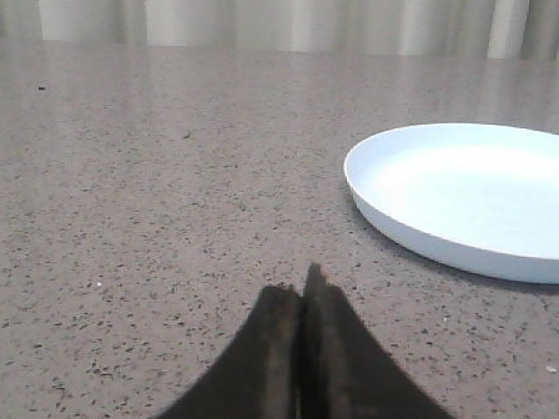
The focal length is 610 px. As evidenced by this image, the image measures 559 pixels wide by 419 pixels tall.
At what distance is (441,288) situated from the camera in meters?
0.277

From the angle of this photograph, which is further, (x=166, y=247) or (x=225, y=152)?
(x=225, y=152)

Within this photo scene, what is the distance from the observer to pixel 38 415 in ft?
0.685

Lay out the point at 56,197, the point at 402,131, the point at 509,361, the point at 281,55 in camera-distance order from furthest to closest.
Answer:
the point at 281,55 → the point at 402,131 → the point at 56,197 → the point at 509,361

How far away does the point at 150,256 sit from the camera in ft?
0.981

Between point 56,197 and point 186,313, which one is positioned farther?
point 56,197

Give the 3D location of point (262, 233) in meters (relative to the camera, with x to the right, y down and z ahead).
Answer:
(-0.009, 0.013, 0.321)

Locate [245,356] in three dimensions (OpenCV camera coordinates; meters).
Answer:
(-0.005, 0.021, 0.091)

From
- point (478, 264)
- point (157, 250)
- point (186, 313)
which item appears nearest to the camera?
point (186, 313)

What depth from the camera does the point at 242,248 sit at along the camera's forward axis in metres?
0.306

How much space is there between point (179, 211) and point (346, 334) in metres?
0.255

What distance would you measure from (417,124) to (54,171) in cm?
28.0

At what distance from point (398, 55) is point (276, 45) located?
0.150 meters

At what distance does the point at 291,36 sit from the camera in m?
0.738

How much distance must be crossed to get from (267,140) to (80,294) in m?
0.214

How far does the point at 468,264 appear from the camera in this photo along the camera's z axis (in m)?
0.284

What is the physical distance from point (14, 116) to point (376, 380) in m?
0.467

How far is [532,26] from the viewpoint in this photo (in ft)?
2.400

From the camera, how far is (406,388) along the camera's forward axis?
0.082 metres

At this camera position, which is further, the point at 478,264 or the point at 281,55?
the point at 281,55

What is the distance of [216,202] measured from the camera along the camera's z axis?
353 mm

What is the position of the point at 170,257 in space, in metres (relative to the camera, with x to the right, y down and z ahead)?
(-0.052, 0.023, 0.298)
